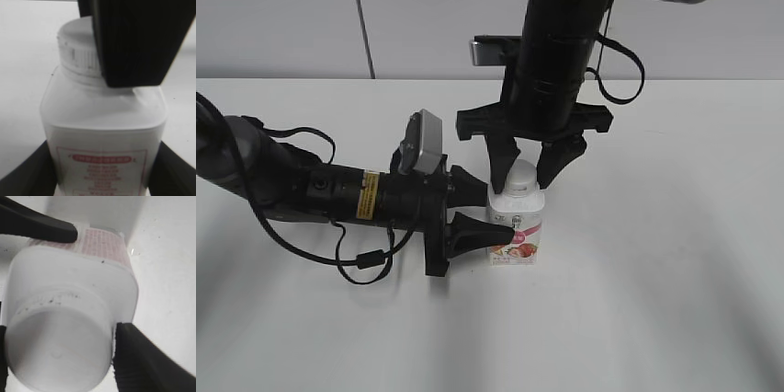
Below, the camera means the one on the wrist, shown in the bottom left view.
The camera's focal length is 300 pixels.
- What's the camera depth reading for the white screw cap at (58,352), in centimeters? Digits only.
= 10.2
